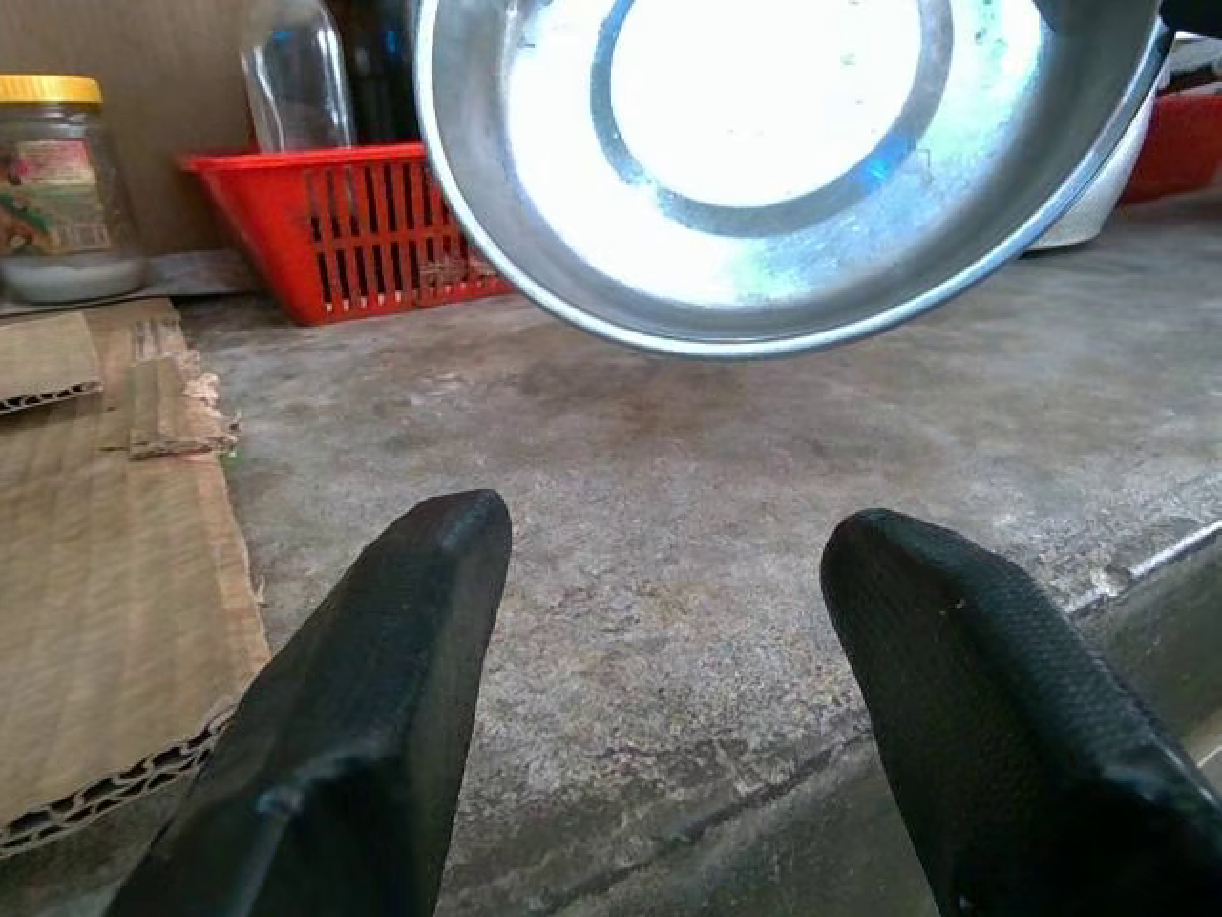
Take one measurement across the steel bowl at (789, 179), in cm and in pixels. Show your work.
Physical size ≈ 15.3 cm
Edge pixels: (440, 179), (1089, 179)
Size in the image = 1089 − 440 = 649 px
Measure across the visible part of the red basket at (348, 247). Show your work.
Physical size ≈ 8.3 cm
Edge pixels: (343, 149), (352, 317)
Size in the image = √((352 − 343)² + (317 − 149)²) = 168 px
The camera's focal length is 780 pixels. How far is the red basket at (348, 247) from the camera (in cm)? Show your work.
Depth = focal length × physical size ÷ size in the image = 780 × 8.3 ÷ 168 = 38.5 cm
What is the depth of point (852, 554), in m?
0.100
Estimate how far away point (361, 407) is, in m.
0.278
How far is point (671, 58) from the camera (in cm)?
20.7
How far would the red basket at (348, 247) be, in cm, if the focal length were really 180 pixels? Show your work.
Depth = focal length × physical size ÷ size in the image = 180 × 8.3 ÷ 168 = 8.9 cm
